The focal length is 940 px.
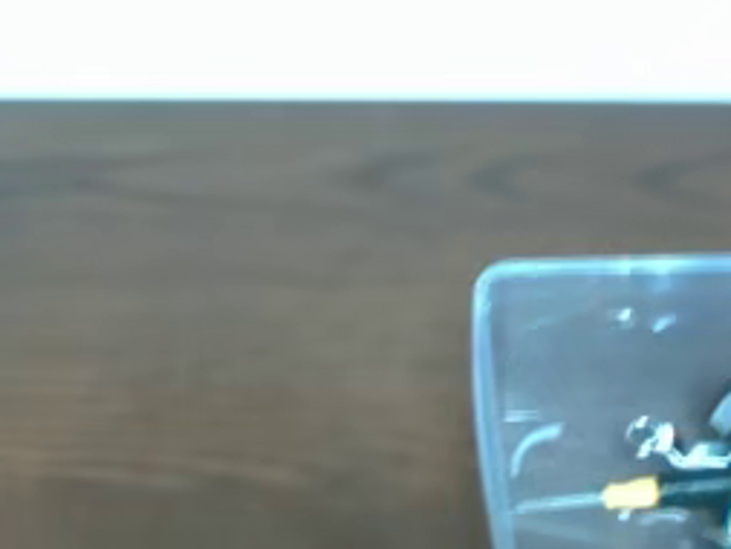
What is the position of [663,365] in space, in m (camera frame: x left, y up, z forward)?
(-0.145, -0.044, 0.442)

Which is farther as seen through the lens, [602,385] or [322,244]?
[322,244]

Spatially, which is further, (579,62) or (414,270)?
(579,62)

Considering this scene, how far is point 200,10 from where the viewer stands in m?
0.669

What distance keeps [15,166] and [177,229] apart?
0.458ft

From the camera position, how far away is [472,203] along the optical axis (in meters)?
0.614

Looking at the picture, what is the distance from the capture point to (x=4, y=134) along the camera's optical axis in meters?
0.694

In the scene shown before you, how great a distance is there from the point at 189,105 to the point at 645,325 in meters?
0.417

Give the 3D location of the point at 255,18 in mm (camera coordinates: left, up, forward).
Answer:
(75, 179, 672)

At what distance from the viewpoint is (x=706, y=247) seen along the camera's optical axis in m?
0.573

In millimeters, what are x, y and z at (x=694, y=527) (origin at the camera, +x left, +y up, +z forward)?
(-154, -118, 422)

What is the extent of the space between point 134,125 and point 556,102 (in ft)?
1.016

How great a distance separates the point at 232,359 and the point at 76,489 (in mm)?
105

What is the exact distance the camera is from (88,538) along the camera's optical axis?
1.443ft

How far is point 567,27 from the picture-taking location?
66.2 centimetres

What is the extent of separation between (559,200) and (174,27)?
29.7 centimetres

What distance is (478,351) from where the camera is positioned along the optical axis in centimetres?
38.6

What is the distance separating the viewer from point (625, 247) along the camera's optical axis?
57.6 centimetres

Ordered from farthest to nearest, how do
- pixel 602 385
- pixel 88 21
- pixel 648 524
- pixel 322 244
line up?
pixel 88 21 > pixel 322 244 > pixel 602 385 > pixel 648 524

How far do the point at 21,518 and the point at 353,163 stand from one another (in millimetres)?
317

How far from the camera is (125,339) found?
1.751 feet

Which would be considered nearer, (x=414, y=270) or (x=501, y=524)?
(x=501, y=524)

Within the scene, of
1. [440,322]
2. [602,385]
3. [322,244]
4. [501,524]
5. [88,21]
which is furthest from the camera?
[88,21]
